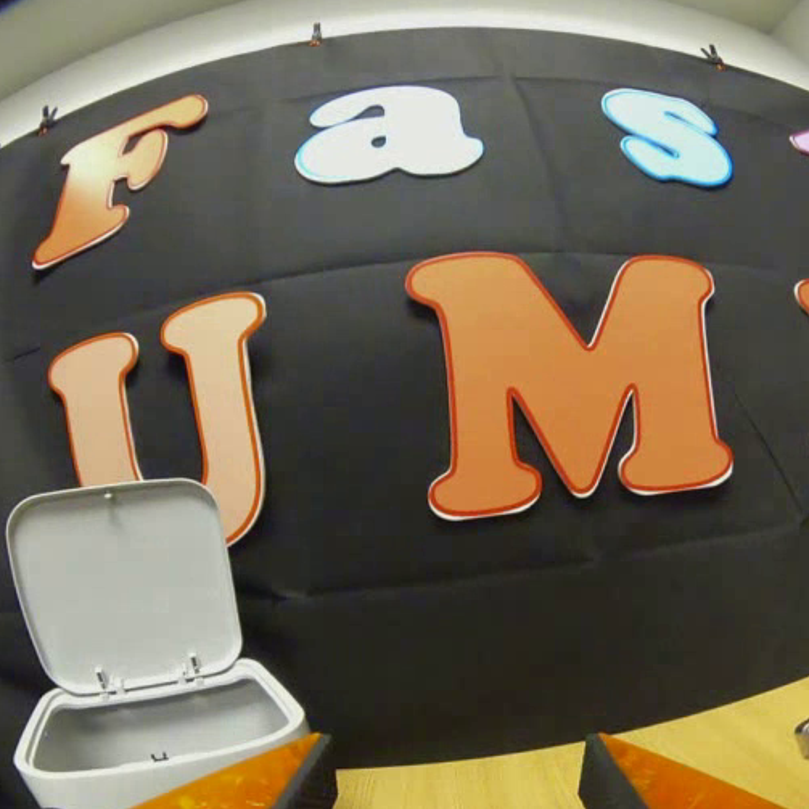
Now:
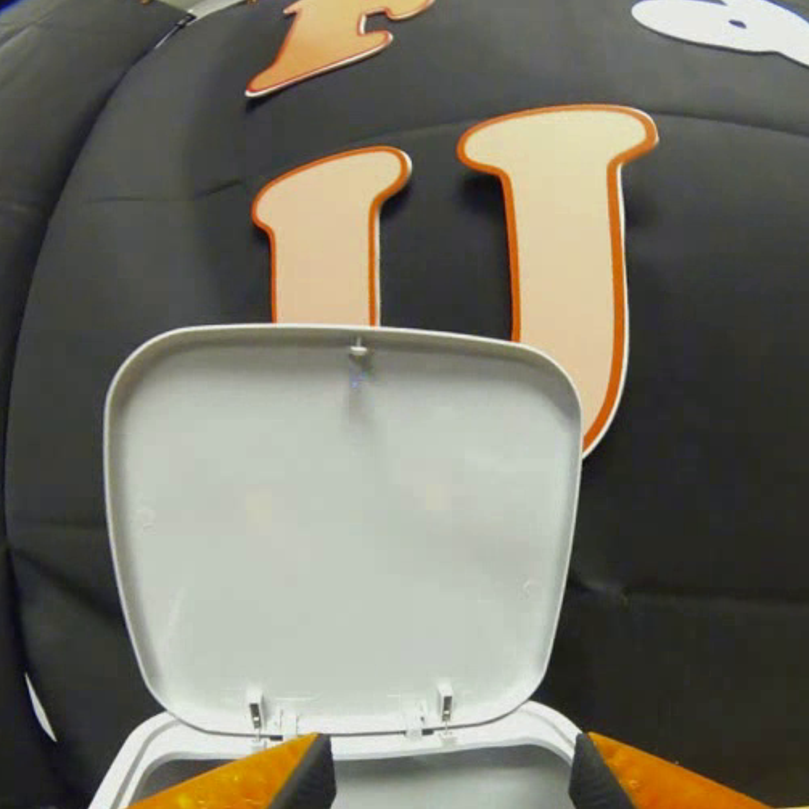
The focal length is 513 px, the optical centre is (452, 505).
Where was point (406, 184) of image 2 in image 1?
[136, 360]
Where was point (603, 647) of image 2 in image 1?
[304, 635]
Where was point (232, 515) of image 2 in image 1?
[72, 581]
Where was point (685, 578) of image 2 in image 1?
[335, 583]
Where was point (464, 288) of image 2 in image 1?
[175, 430]
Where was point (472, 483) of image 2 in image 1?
[174, 549]
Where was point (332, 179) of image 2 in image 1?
[93, 358]
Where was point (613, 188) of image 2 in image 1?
[242, 357]
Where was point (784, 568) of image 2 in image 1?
[398, 566]
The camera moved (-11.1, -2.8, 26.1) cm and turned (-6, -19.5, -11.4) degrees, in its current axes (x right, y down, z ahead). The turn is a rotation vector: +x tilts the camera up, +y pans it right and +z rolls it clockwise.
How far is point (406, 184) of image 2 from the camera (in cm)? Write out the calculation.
In image 1: (136, 360)
Lens distortion: too large to triangulate
Depth ~ 34.1 cm
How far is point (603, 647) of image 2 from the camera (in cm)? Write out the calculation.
In image 1: (304, 635)
Lens distortion: too large to triangulate
Depth ~ 36.7 cm
